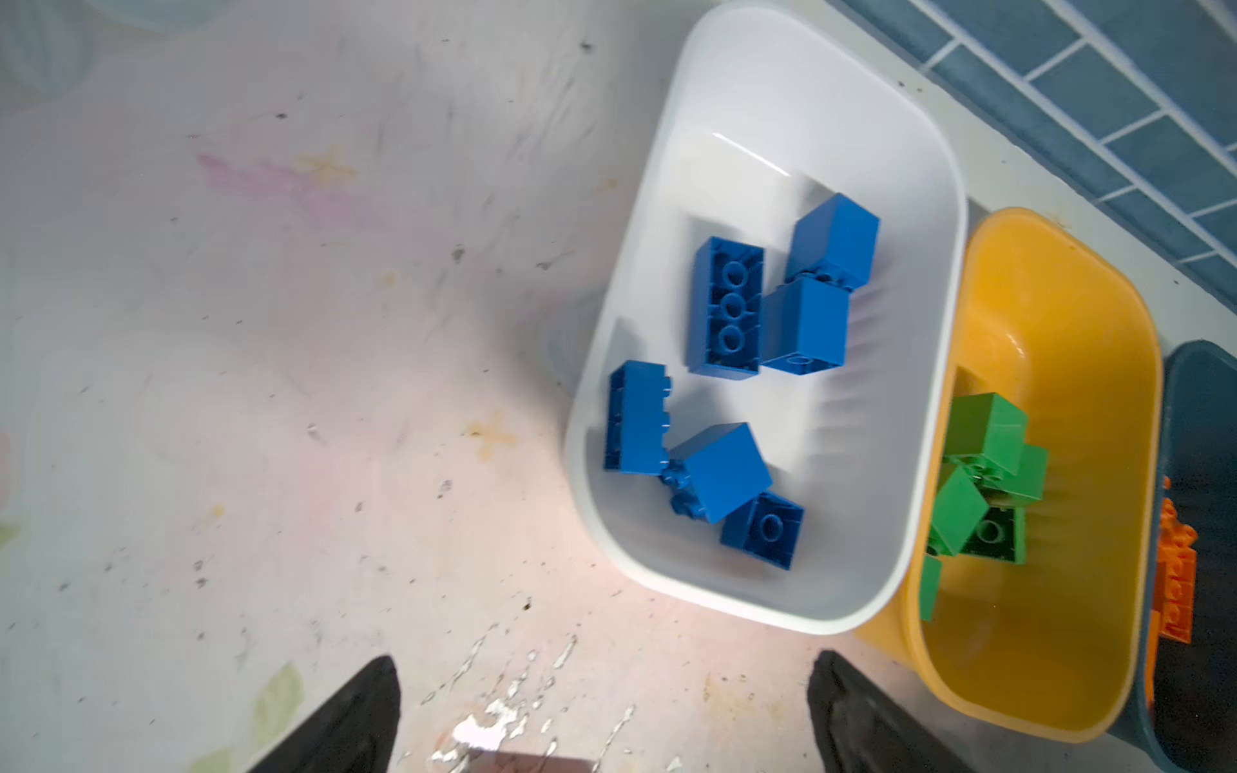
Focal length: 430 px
closer one? the small blue brick @ (638,420) / the green brick @ (986,436)
[A] the small blue brick
[B] the green brick
A
Could a parallel gripper set to 7 cm close around the small blue brick @ (638,420)?
[A] Yes
[B] No
A
How far would I have to move to get from the green brick @ (986,436) to the small blue brick @ (638,420) in a straight line?
[A] 21 cm
[B] 12 cm
A
